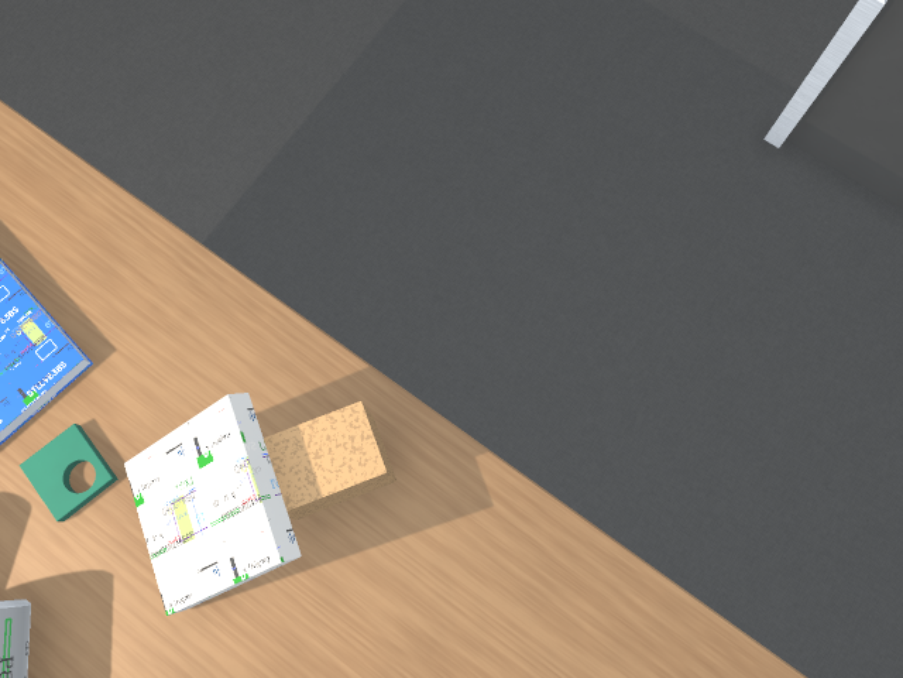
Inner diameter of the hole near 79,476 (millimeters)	29
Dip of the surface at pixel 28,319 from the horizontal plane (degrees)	0
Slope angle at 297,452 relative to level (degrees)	0
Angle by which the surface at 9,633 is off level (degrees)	66
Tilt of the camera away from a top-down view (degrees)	15
